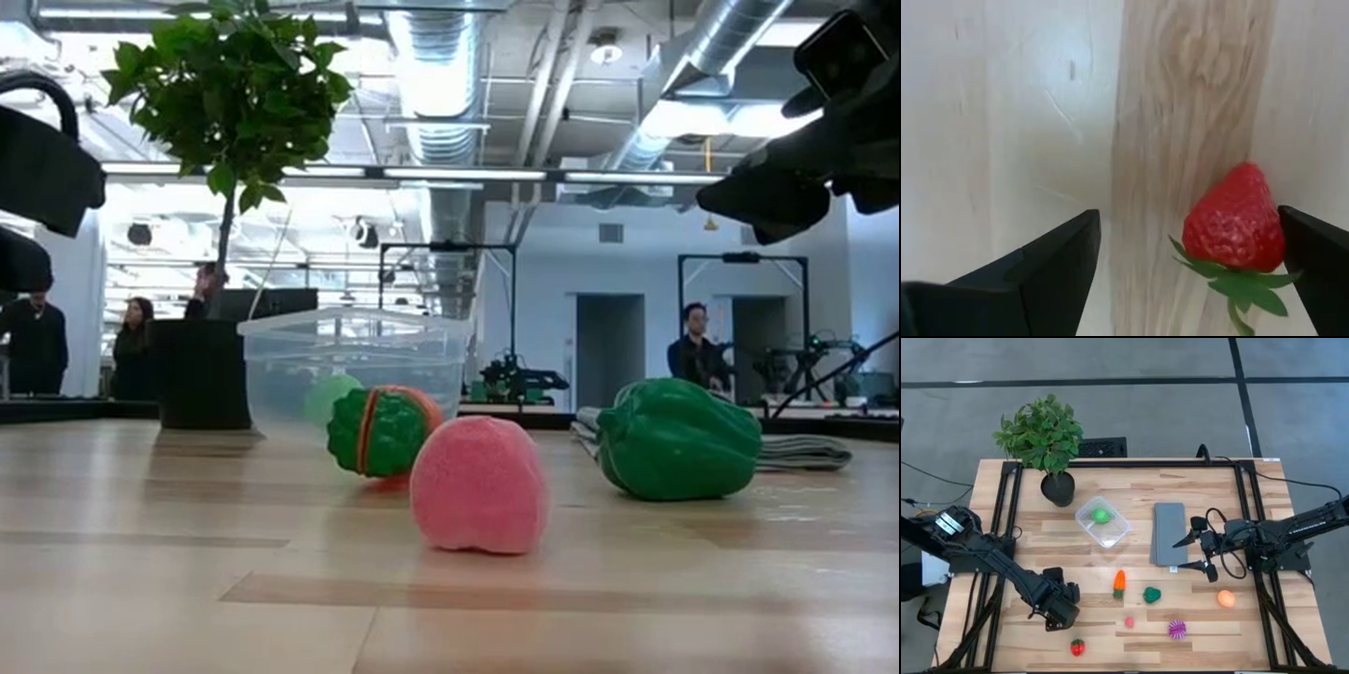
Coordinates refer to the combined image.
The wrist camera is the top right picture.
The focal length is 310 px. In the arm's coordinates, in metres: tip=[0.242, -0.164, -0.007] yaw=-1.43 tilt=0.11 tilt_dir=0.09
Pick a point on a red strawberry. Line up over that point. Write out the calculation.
Red strawberry: at (1233, 222)
Where the gripper would land: (1186, 222)
Error right in the picture ≈ 0.011 m
Error up in the picture ≈ 0.008 m
Picture right, in the arm's axes = (cos(yaw), sin(yaw)) = (cos(-1.43), sin(-1.43)) = (0.140, -0.990)
Picture up, in the arm's axes = (-sin(yaw), cos(yaw)) = (0.990, 0.140)
Move = error right × picture right + error up × picture up = 0.011 × (0.140, -0.990) + 0.008 × (0.990, 0.140) = (0.009, -0.010) m
Goal = tip + move = (0.242, -0.164) + (0.009, -0.010) = (0.251, -0.174) m
Distance to move = √(0.009² + (-0.010)²) = 0.013 m
Already lined up (within 0.02 m)? 0.013 < 0.02, so yes
